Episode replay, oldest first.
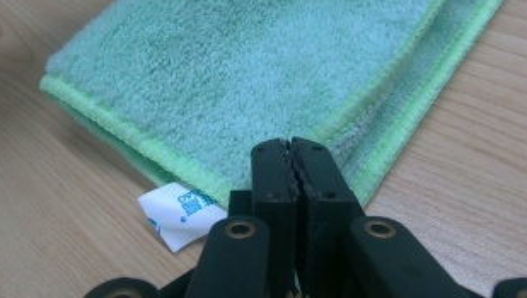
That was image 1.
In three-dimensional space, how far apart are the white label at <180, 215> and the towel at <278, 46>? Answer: 3.1 in
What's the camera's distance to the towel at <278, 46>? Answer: 5.6 in
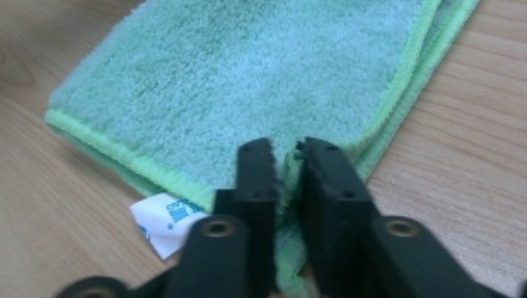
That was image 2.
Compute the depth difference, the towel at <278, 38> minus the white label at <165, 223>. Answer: 2.1 in
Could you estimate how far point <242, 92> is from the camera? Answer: 5.5 in
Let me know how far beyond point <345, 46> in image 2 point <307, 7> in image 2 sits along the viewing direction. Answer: 1.0 in
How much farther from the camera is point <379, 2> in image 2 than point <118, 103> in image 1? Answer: 1.1 in
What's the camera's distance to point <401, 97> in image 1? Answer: 4.5 in
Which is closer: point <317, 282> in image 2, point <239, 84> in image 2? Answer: point <317, 282> in image 2
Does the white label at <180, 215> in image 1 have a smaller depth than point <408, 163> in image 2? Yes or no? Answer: yes
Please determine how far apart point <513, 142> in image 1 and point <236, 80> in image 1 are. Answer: 3.6 in
